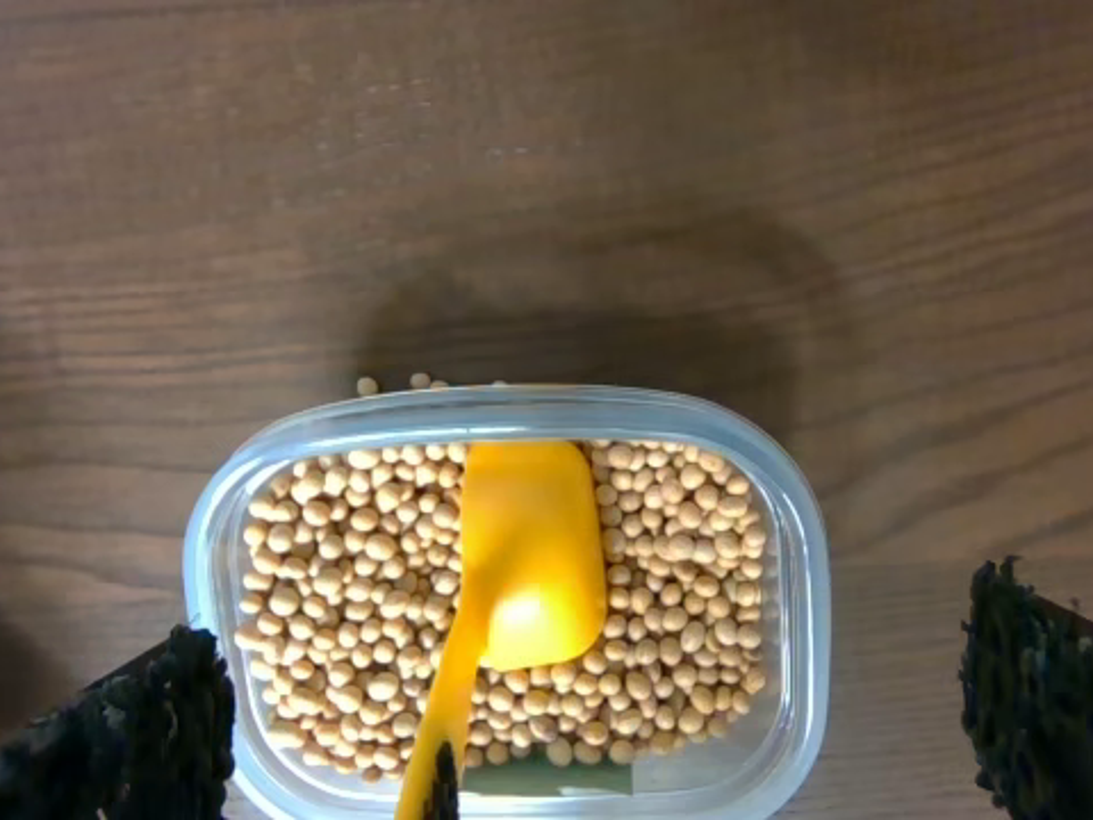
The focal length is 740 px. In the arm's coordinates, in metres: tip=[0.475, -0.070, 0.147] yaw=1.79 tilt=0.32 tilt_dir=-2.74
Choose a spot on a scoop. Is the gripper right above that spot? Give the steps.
Scoop: pixel (533, 570)
Where the gripper would land: (593, 493)
Error right in the image ≈ -0.013 m
Error up in the image ≈ -0.014 m
Image right, in the arm's axes = (cos(yaw), sin(yaw)) = (cos(1.79), sin(1.79)) = (-0.217, 0.976)
Image up, in the arm's axes = (-sin(yaw), cos(yaw)) = (-0.976, -0.217)
Move = error right × image right + error up × image up = -0.013 × (-0.217, 0.976) + (-0.014) × (-0.976, -0.217) = (0.016, -0.010) m
Target = tip + move = (0.475, -0.070) + (0.016, -0.010) = (0.491, -0.080) m
Length of the move = √(0.016² + (-0.010)²) = 0.019 m
Lined up (within 0.02 m)? 0.019 < 0.02, so yes
